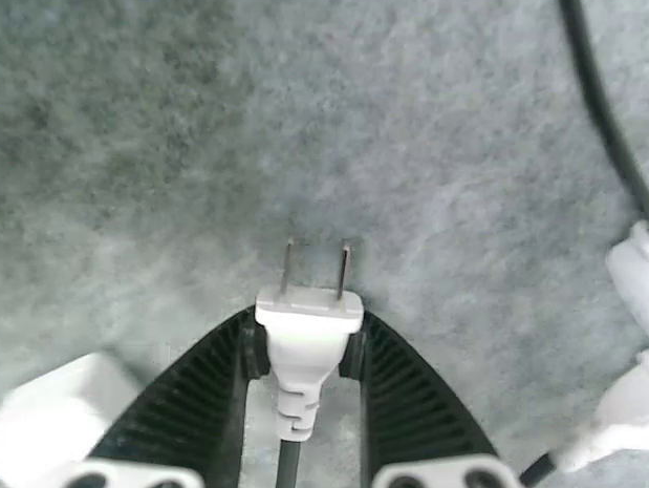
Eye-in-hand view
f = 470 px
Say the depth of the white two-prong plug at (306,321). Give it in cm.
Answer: Estimated at 11.4 cm.
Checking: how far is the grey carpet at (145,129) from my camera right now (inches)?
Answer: Somewhere near 4.2 in.
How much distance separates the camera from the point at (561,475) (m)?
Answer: Roughly 0.152 m.
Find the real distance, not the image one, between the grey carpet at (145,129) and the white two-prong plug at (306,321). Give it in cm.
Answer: 5.7 cm
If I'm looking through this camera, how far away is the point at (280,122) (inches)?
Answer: I'd estimate 4.2 in.
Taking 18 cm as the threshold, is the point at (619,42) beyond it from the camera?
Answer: no
